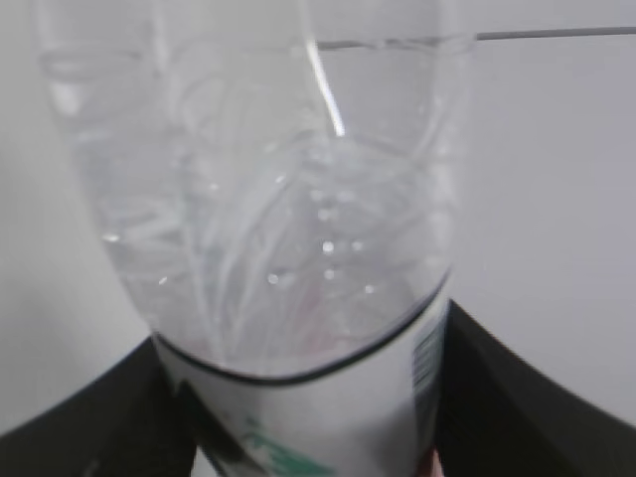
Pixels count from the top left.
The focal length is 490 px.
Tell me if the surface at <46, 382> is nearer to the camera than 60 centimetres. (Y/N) Y
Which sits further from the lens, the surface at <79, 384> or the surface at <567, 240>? the surface at <567, 240>
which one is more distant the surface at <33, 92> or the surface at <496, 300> the surface at <496, 300>
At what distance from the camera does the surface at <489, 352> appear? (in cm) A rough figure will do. 9 centimetres
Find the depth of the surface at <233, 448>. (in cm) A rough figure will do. 8 centimetres
